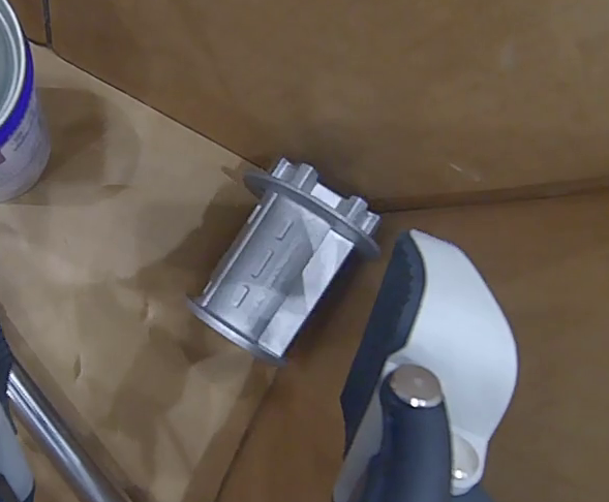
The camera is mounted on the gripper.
Q1. Check which of point (118, 458) and point (487, 389) is farther from the camera.
A. point (118, 458)
B. point (487, 389)
A1. A. point (118, 458)

Q2. Give me the range from the camera to point (606, 388).
A. 29 mm
B. 57 mm
C. 110 mm
A2. C. 110 mm

Q3. For my depth test, please say which of point (472, 138) and point (478, 343) is the farther object.
A. point (472, 138)
B. point (478, 343)
A3. A. point (472, 138)

Q4. Is it the case that point (520, 461) is closer to the camera than point (157, 379)?
A. Yes
B. No
A4. A. Yes

Q5. Q: distance between point (118, 458) and point (472, 138)?
A. 304 mm
B. 171 mm
A5. B. 171 mm

Q6. If you stretched a string from point (157, 379) straight to point (606, 388), how long would it be?
A. 76 mm
B. 150 mm
A6. B. 150 mm

Q7. How far are point (478, 343) and point (487, 389) from each other? Roughly is fine.
A7. 8 mm

